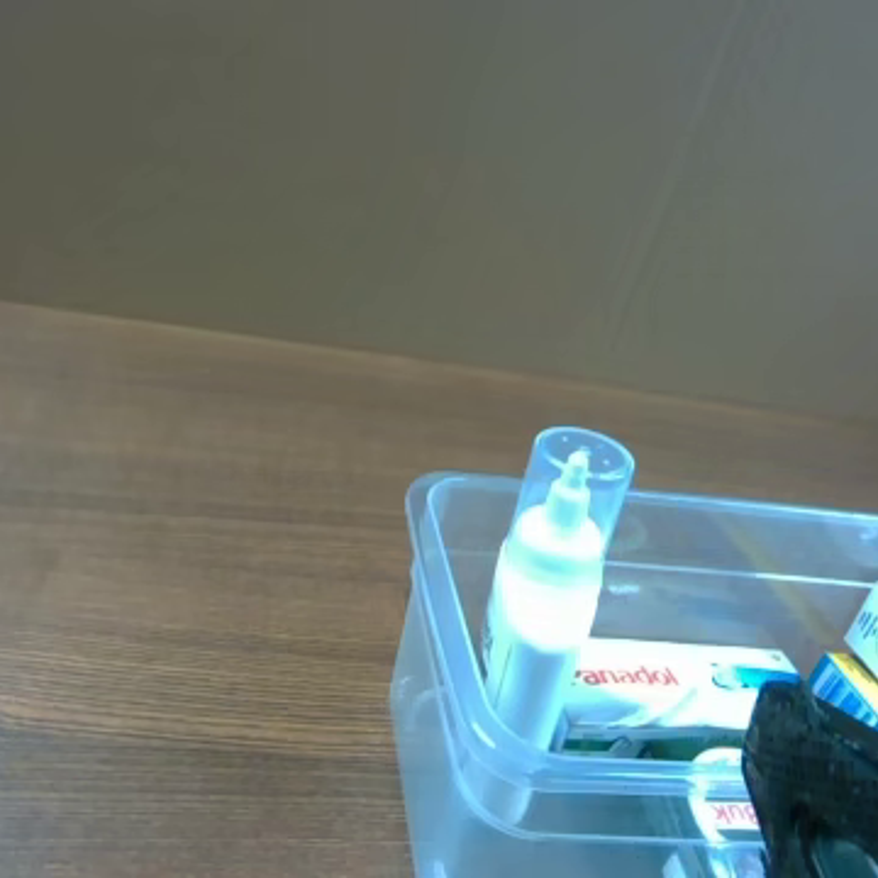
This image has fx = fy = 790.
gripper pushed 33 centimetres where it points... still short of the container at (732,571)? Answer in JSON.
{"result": false}
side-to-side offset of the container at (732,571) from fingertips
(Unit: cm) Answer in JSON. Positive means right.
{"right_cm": 15.7}
